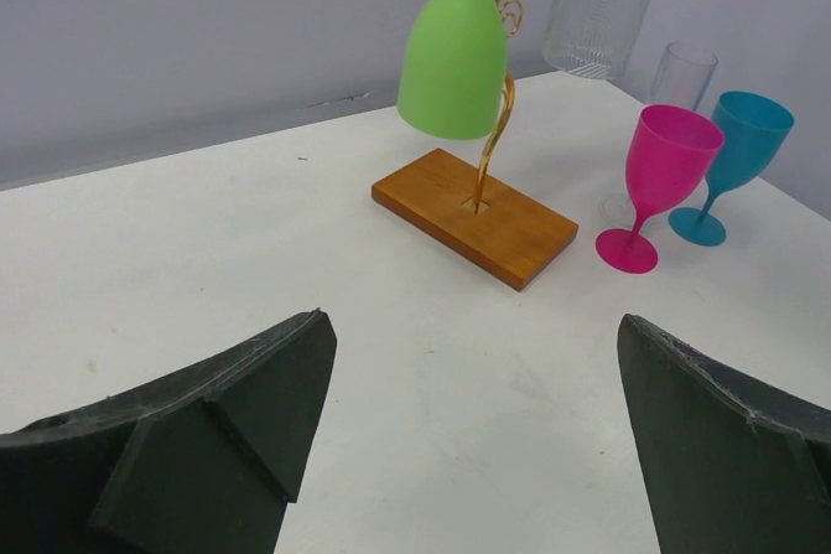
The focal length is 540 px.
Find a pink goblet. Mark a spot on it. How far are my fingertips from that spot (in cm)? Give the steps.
Where the fingertips would meet: at (473, 322), depth ≈ 14.9 cm
Pink goblet: at (678, 164), depth ≈ 50.0 cm
Ahead = object depth - fingertip depth = 50.0 - 14.9 = 35.1 cm
Right of the fingertips ≈ 18.0 cm
Down from the fingertips ≈ -10.8 cm
Total distance = √(ahead² + right² + down²) = √(35.1² + 18.0² + (-10.8)²) = 40.9 cm
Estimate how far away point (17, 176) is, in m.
0.581
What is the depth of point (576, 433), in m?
0.450
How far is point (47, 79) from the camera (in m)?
0.549
